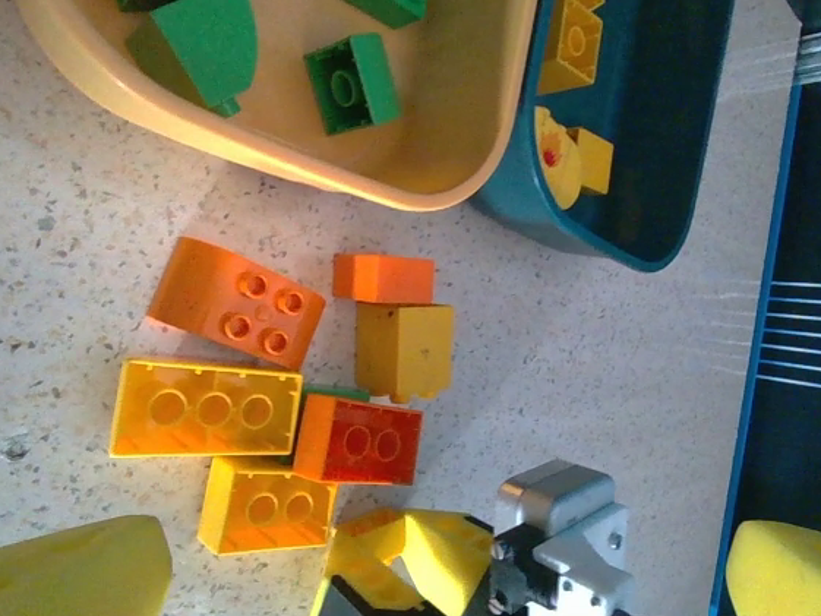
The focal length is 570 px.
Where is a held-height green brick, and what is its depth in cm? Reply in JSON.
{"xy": [349, 72], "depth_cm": 21.4}
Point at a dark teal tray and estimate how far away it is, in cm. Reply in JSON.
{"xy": [649, 104], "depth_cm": 35.7}
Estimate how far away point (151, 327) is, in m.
0.202
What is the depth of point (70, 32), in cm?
12.1
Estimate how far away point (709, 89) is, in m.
0.334
